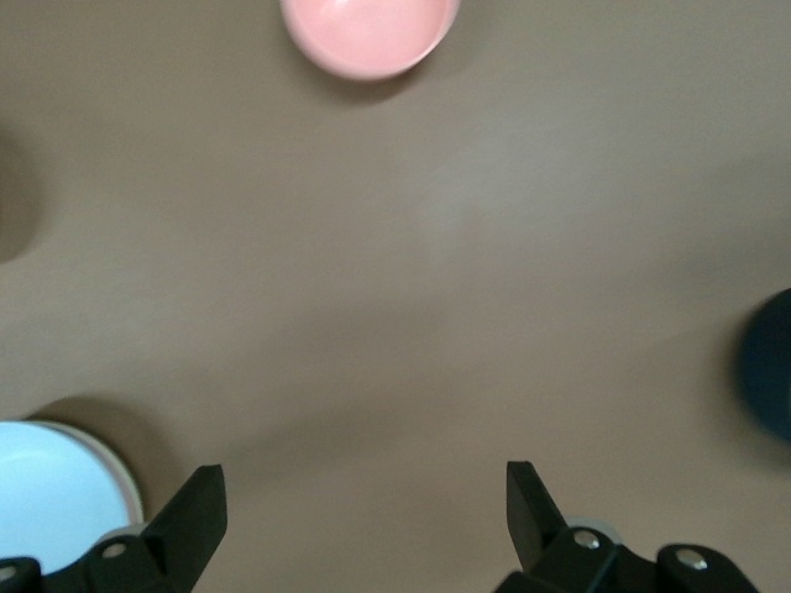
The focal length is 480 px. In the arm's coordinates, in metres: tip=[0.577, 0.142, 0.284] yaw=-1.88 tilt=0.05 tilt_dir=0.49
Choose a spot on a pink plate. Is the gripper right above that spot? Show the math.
Pink plate: at (363, 40)
Going straight down, the gripper lands at: (395, 337)
Gap right in the image ≈ -0.024 m
Gap up in the image ≈ 0.263 m
Image right, in the arm's axes = (cos(yaw), sin(yaw)) = (cos(-1.88), sin(-1.88)) = (-0.304, -0.953)
Image up, in the arm's axes = (-sin(yaw), cos(yaw)) = (0.953, -0.304)
Move = gap right × image right + gap up × image up = -0.024 × (-0.304, -0.953) + 0.263 × (0.953, -0.304) = (0.258, -0.057) m
Goal = tip + move = (0.577, 0.142) + (0.258, -0.057) = (0.835, 0.085) m
Distance to move = √(0.258² + (-0.057)²) = 0.264 m
Lined up (within 0.02 m)? 0.264 ≥ 0.02, so no
